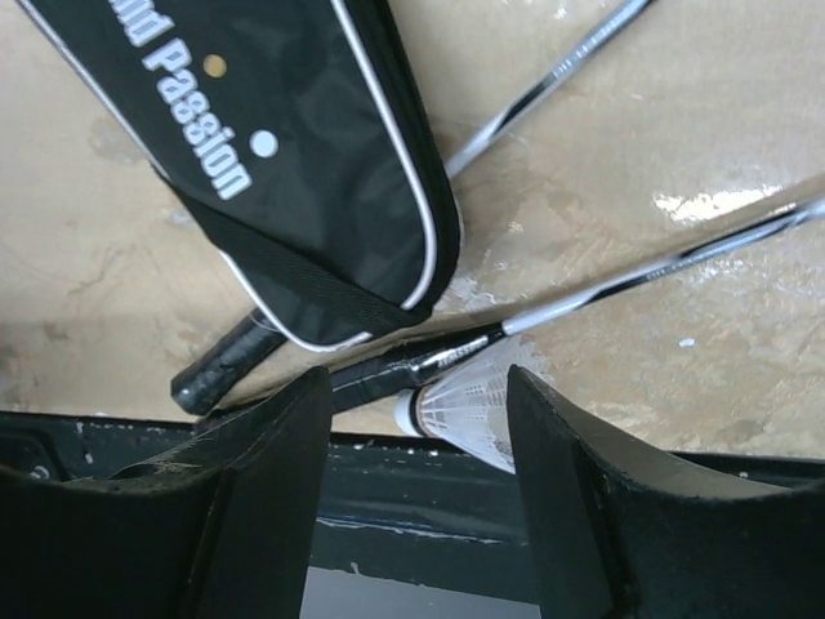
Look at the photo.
How far forward along the approach axis does the black bag near x=276, y=110 sit relative to the gripper's fingertips? Answer in a sentence.
Answer: In the gripper's forward direction, the gap from the tips to the black bag near x=276, y=110 measures 114mm.
Gripper needs to go left or right to reach the white shuttlecock near x=459, y=409? Answer in a sentence.
Answer: In the photo, the white shuttlecock near x=459, y=409 is found to the right of the gripper.
Going 80mm along the direction the fingers point: short of the white shuttlecock near x=459, y=409 still?
Answer: no
Within 40mm, is the end effector aimed at the black bag near x=276, y=110?
Answer: no
